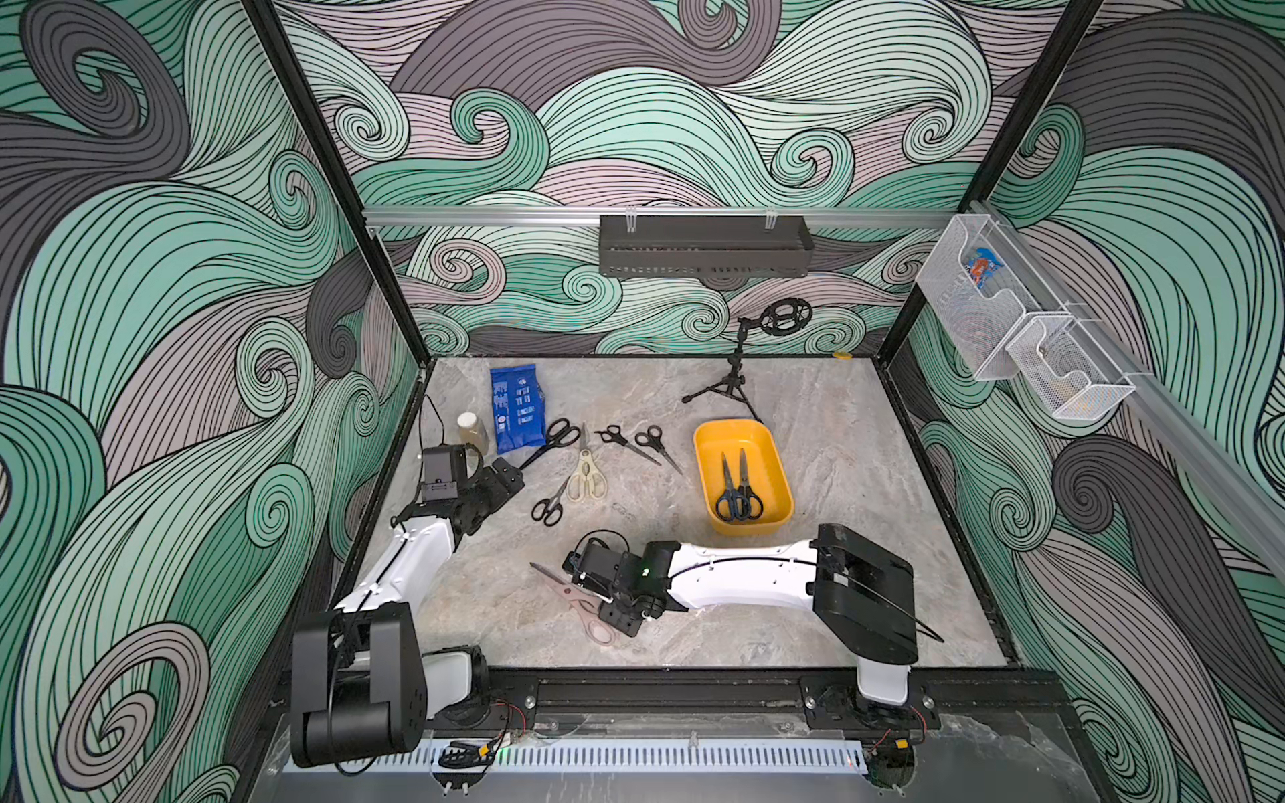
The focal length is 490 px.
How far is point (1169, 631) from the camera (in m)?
0.62
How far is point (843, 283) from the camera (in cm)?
111.9
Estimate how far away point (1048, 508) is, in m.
0.80
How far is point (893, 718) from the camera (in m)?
0.64
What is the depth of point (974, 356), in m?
0.85
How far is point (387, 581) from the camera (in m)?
0.48
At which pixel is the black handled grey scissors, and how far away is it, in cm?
(550, 511), 95.9 cm
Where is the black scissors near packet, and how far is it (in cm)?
(559, 433), 107.9 cm
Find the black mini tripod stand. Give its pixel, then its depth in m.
(778, 317), 0.953 m
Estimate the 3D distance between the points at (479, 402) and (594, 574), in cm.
63.2
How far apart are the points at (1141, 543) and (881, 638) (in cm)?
49.8
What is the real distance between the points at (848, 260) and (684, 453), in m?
0.56
